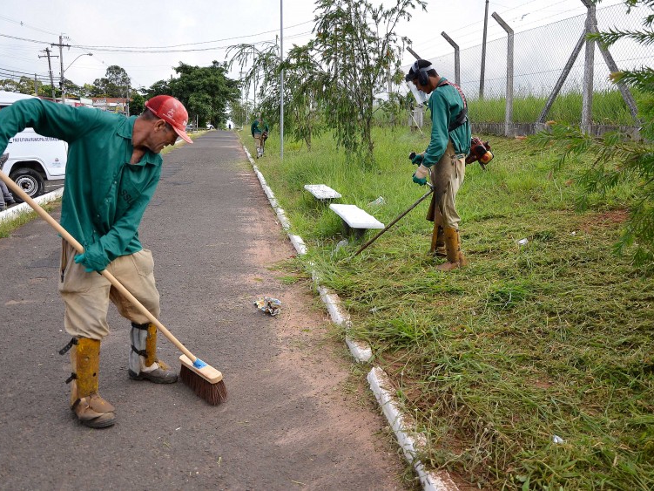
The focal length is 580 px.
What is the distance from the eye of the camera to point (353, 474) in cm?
278

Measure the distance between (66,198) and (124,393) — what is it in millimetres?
1225

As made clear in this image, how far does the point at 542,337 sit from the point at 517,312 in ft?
1.39

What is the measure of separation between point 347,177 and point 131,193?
303 inches

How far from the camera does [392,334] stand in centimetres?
409

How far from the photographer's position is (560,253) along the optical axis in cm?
520

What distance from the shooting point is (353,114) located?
451 inches

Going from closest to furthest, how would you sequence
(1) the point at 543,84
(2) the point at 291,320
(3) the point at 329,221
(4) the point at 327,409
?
(4) the point at 327,409, (2) the point at 291,320, (3) the point at 329,221, (1) the point at 543,84

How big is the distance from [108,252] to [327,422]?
1.53 metres

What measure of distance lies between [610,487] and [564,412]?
59 centimetres

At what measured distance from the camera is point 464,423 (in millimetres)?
3001

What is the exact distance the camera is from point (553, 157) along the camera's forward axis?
8652 millimetres

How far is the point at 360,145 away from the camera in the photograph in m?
11.9

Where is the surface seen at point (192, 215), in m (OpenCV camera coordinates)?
(-2.21, -0.49, 9.47)

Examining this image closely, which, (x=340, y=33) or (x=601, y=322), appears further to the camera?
(x=340, y=33)

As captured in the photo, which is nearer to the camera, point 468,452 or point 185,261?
point 468,452

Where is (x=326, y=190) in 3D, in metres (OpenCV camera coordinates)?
(-0.01, -0.85, 8.95)

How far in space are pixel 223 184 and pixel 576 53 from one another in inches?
323

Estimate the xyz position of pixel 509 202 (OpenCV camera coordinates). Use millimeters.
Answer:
(2362, -554, 7443)

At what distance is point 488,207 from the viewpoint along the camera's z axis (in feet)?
24.6

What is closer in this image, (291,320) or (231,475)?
(231,475)

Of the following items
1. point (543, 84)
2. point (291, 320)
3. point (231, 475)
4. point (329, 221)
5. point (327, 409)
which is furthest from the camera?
point (543, 84)

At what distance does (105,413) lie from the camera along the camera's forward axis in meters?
3.14
